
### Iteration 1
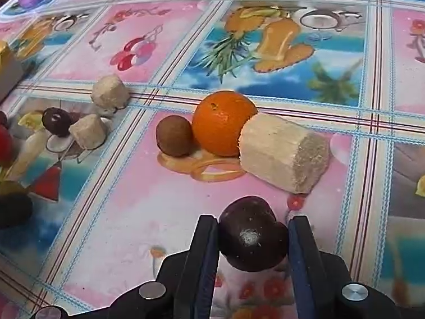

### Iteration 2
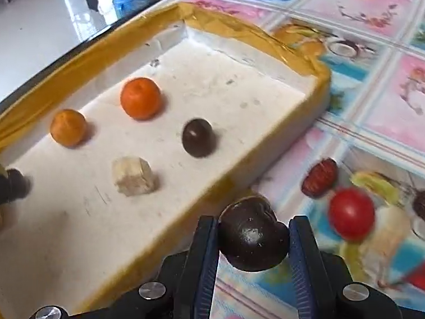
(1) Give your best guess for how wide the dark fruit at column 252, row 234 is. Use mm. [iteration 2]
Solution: 23 mm
